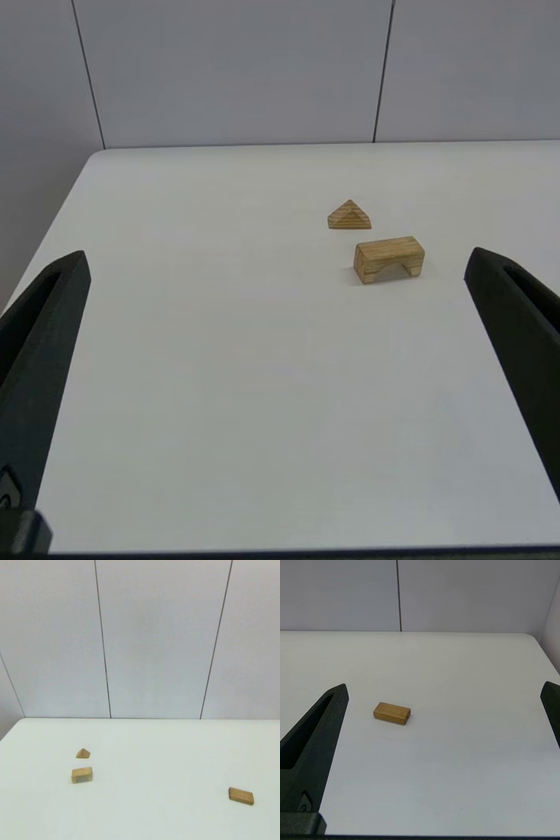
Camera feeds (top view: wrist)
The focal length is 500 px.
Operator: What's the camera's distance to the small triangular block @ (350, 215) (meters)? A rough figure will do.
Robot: Depth: 0.56m.
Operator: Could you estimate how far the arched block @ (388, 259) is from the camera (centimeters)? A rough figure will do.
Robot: Somewhere near 47cm.
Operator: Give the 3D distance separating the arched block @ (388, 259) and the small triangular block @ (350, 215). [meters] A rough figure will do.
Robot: I get 0.10m.
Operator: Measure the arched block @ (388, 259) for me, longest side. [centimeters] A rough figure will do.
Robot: I'd say 7cm.
